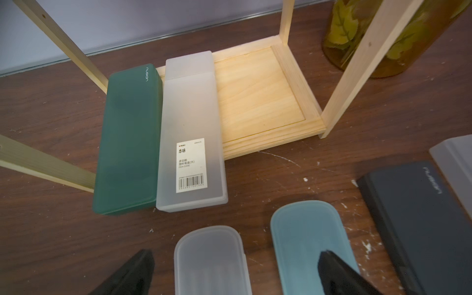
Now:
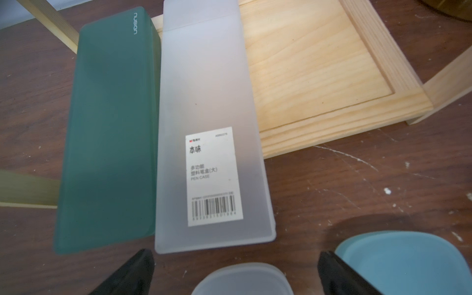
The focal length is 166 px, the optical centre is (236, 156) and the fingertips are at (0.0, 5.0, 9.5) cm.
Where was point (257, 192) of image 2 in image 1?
[216, 173]
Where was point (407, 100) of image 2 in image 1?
[311, 124]
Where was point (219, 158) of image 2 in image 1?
[195, 155]
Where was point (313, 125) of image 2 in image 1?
[257, 138]
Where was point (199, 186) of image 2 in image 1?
[183, 171]
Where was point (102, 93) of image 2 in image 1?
[123, 118]
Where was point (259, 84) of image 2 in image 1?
[226, 112]
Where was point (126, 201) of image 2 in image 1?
[138, 181]
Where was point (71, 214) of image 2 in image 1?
[103, 190]
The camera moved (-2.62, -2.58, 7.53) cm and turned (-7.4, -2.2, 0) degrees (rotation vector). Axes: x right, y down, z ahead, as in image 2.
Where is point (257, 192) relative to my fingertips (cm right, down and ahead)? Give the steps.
Match in image 1: (216, 173)
Lens distortion: small
Without the rotation = (216, 173) rotated by (7.4, 2.2, 0) degrees = (223, 151)
Disparity in y = 151 - 192 = -41 px
Pixels from centre = 151 - 156 = -5 px
Depth = (focal length * move down - pixels from centre * move ahead) / disparity = (166 * (-2.58) - (-5) * 7.53) / (-41) = (-428.28 - (-37.65)) / (-41) = -390.63 / (-41) = 9.5 cm
Right of the camera ~ 1.2 cm
Down from the camera ~ 1.9 cm
Offset = (right, down, depth) - fingertips = (1.2, 1.9, 9.5) - (0.0, 5.0, 9.5) = (1.2, -3.1, 0.0) cm
Between the fingers? no
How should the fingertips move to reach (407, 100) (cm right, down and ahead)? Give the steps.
Match in image 1: (311, 124)
Lens distortion: small
Without the rotation = (311, 124) rotated by (7.4, 2.2, 0) degrees = (322, 100)
Disparity in x = 322 - 407 = -85 px
Pixels from centre = 322 - 236 = 86 px
Depth = (focal length * move right - pixels from centre * move ahead) / disparity = (166 * (-2.62) - 86 * 7.53) / (-85) = (-434.92 - 647.58) / (-85) = -1082.5 / (-85) = 12.7 cm
Right of the camera ~ 13.2 cm
Down from the camera ~ -4.1 cm
Offset = (right, down, depth) - fingertips = (13.2, -4.1, 12.7) - (0.0, 5.0, 9.5) = (13.2, -9.1, 3.2) cm
Between the fingers? no
